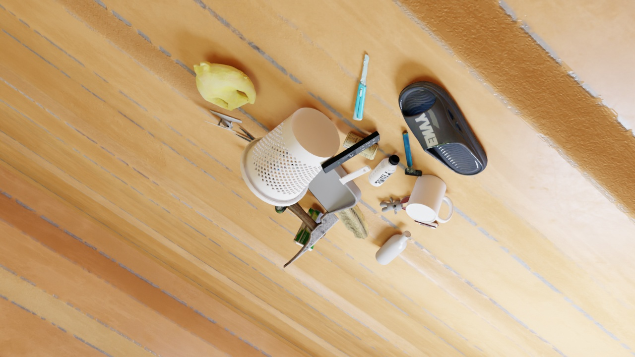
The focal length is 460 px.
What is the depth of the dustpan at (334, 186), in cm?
121.1
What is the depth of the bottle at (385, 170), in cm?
110.9
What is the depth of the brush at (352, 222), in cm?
135.1
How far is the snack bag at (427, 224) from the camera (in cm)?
116.5
